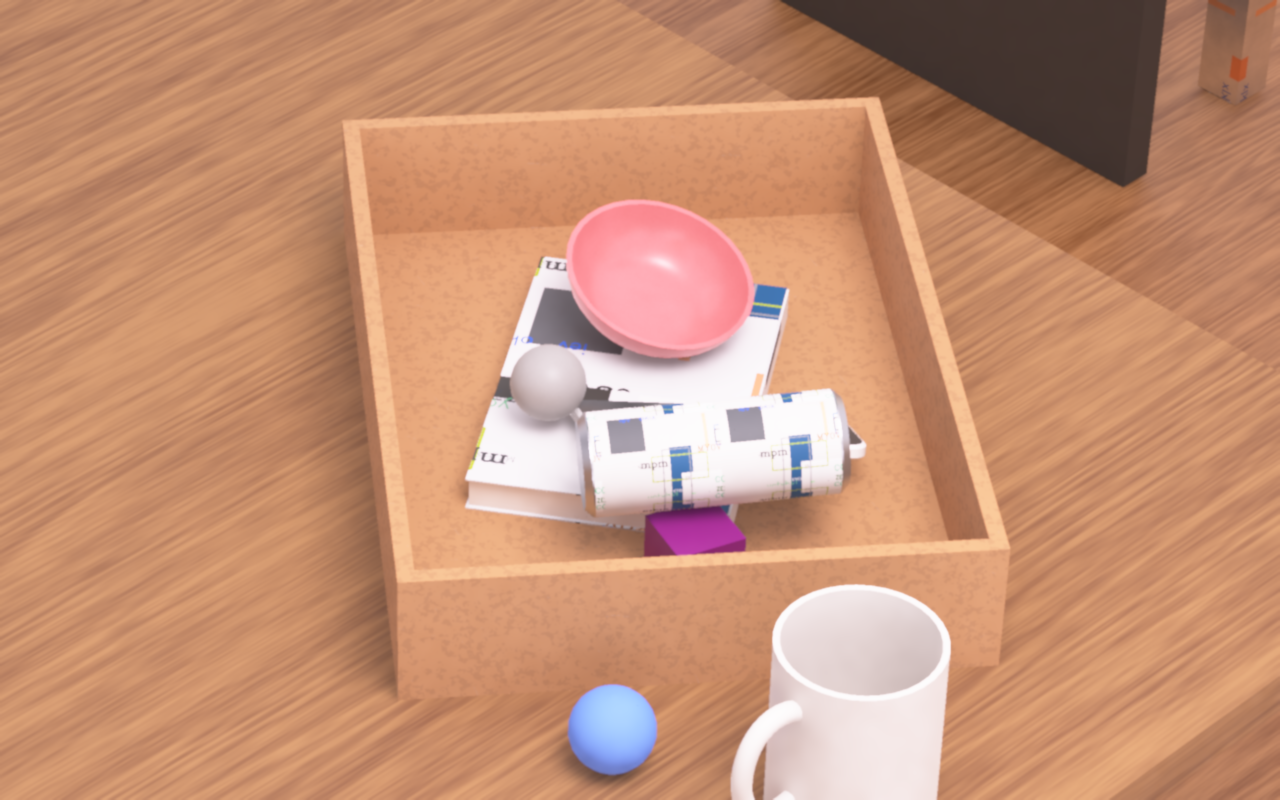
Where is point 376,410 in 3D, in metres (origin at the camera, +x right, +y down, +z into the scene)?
(-0.133, 0.005, 2.256)

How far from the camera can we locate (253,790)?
213.6 centimetres

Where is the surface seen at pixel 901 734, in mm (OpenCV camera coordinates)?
(121, 155, 2066)

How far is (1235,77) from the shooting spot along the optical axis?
3.823m

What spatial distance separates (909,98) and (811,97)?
0.085m

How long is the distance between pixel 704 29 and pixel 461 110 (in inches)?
52.37

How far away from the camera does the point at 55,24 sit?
2.667m

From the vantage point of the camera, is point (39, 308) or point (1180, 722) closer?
point (1180, 722)

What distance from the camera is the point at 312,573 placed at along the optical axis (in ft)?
7.434

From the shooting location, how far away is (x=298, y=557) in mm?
2276

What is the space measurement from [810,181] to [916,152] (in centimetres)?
127.2

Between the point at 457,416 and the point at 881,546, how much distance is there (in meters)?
0.294

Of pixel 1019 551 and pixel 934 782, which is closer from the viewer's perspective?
pixel 934 782

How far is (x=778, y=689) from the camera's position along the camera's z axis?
2.077m

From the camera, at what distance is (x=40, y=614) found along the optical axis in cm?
223.5

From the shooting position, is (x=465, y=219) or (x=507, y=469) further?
(x=465, y=219)

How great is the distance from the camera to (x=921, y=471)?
2.342 meters
